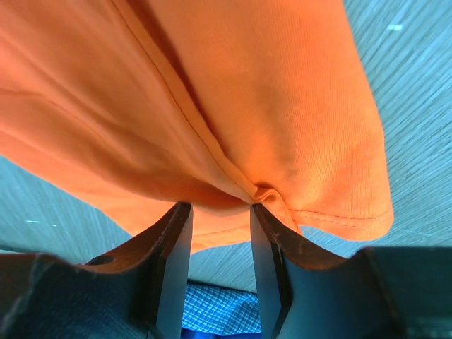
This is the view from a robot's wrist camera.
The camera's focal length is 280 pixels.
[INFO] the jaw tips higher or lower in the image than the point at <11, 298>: Higher.
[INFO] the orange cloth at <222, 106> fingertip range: 6 cm.
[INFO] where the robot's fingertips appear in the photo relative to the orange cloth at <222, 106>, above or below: Below.
